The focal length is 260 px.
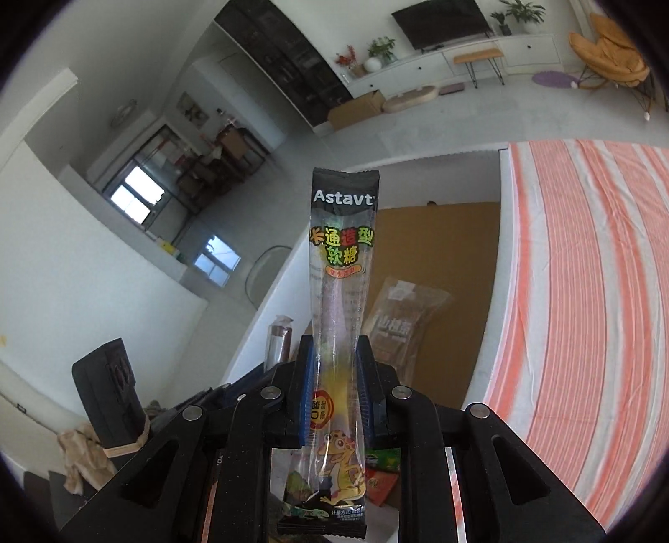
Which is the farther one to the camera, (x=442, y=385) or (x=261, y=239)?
(x=261, y=239)

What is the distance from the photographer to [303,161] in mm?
2672

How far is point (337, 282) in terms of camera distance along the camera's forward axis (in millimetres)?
121

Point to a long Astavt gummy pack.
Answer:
(341,259)

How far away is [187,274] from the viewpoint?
2.920 meters

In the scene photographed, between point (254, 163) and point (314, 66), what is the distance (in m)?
1.986

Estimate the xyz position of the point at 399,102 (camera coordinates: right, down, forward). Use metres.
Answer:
(0.670, -1.677, 2.029)

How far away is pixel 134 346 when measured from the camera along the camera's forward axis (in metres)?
1.472

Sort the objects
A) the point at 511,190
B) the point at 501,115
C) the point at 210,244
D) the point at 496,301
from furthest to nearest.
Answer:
the point at 210,244 → the point at 501,115 → the point at 511,190 → the point at 496,301

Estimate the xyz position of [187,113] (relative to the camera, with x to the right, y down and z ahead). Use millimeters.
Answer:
(-2730, -3087, 3614)

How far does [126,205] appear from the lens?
3.412 metres

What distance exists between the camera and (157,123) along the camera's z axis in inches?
142.76

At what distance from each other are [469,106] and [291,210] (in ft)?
5.741

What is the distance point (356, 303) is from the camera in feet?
0.390

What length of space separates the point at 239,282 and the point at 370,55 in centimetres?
268.1

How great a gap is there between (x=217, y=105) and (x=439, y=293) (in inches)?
182.08

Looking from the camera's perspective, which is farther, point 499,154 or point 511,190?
point 499,154

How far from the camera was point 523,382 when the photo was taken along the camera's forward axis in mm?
190

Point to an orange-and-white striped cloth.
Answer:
(586, 272)
